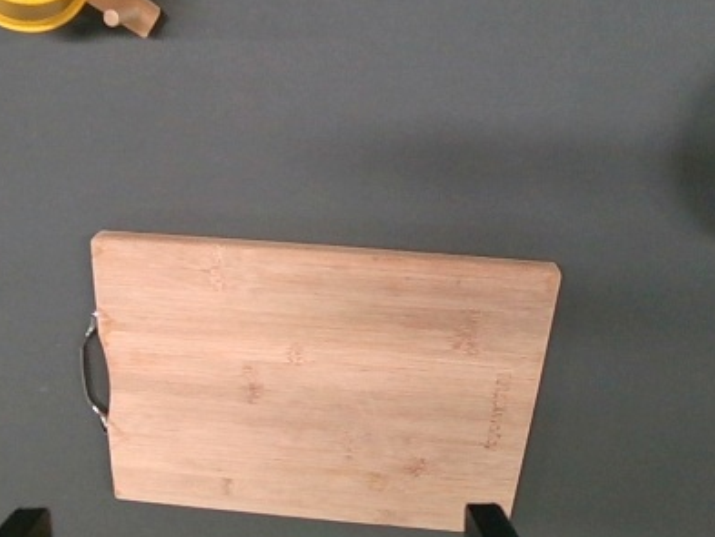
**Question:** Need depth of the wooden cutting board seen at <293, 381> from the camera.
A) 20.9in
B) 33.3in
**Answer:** A

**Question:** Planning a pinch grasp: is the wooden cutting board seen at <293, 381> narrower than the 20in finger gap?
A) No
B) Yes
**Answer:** B

